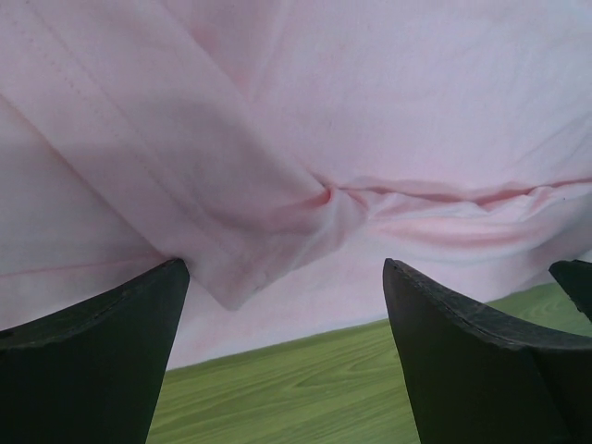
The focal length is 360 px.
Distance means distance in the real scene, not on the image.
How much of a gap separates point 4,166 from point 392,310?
0.149 metres

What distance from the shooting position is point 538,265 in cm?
33.5

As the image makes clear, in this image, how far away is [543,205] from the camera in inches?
10.90

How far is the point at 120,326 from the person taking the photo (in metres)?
0.096

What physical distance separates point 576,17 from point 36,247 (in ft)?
1.003

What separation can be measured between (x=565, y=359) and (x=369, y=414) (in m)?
0.309

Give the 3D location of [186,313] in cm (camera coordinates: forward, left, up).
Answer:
(18.3, 5.7, -4.4)

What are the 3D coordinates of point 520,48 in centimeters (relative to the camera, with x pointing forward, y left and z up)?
(20.4, -12.7, 10.2)

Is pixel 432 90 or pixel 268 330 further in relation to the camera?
pixel 268 330

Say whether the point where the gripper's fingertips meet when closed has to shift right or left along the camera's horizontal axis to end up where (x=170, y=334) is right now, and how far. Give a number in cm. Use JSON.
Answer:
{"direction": "left", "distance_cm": 4.1}

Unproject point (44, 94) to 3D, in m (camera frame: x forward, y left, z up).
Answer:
(0.119, 0.084, 0.044)

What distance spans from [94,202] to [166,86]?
53mm

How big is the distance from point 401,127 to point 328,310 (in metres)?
0.119

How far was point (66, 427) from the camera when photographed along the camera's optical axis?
75mm

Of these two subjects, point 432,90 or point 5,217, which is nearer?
point 5,217

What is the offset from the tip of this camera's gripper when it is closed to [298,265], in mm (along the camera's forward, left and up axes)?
(50, -6, -5)

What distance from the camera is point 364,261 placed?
0.225 m

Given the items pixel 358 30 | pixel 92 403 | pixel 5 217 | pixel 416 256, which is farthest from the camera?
pixel 416 256

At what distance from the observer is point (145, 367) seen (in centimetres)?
11.1

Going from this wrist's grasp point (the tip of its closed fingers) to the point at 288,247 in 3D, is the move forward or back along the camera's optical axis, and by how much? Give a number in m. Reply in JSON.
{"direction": "forward", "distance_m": 0.039}

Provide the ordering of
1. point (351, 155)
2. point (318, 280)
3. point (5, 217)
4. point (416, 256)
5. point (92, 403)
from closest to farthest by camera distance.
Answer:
1. point (92, 403)
2. point (5, 217)
3. point (351, 155)
4. point (318, 280)
5. point (416, 256)

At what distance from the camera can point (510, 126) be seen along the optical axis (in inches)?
9.06

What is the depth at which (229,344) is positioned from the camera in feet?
0.676

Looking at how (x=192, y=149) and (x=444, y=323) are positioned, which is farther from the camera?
(x=192, y=149)

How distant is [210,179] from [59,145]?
0.056 meters

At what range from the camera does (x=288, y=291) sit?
0.682 feet

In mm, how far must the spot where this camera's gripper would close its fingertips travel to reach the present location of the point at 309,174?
53
